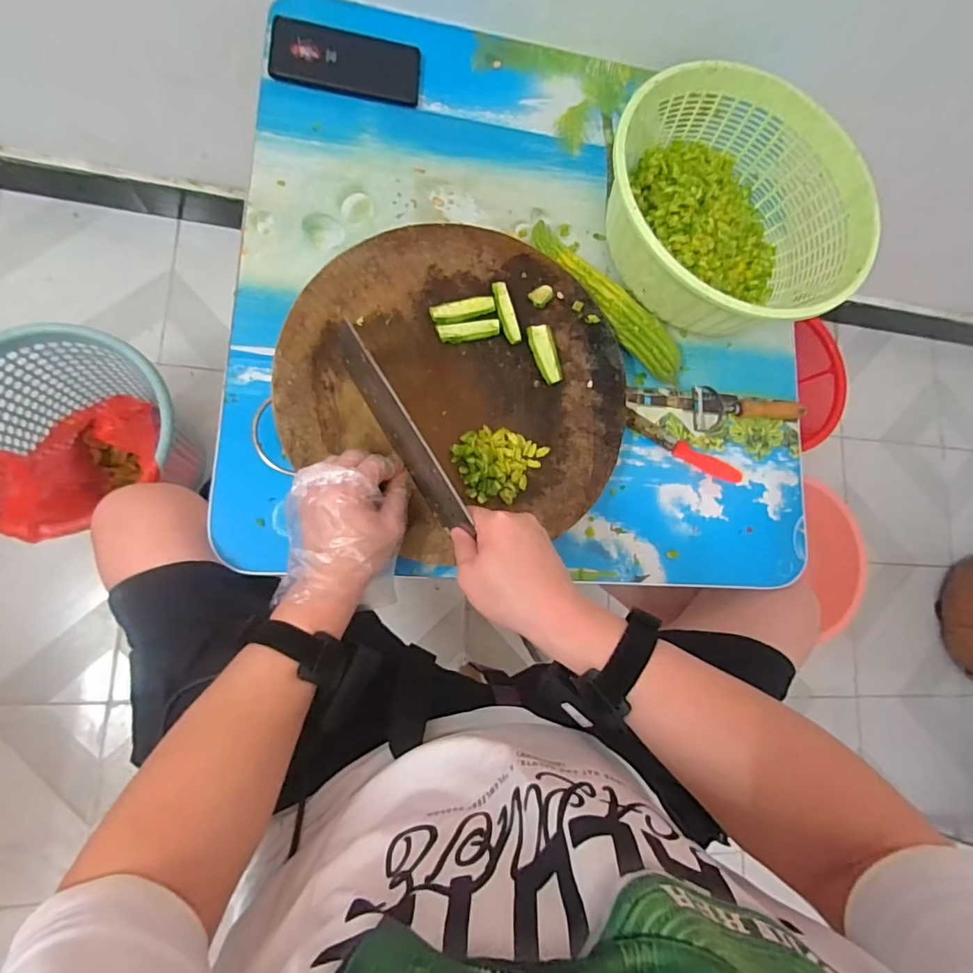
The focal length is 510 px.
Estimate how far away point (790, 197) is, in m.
0.496
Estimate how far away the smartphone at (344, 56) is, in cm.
57.4
